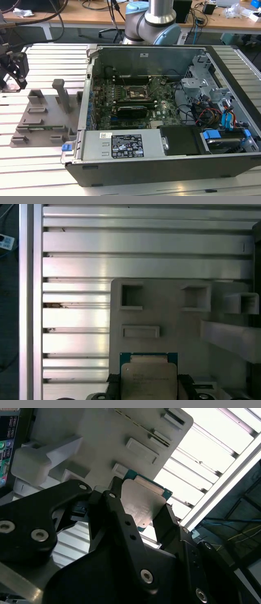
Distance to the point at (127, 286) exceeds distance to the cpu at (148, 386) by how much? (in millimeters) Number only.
146
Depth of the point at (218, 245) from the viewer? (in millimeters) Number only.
308
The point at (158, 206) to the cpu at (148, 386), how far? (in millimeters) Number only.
276
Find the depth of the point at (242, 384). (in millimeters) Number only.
297
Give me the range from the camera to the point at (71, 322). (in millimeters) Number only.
307
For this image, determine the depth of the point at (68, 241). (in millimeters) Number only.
310
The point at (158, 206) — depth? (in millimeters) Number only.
312
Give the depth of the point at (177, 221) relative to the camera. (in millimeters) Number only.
310
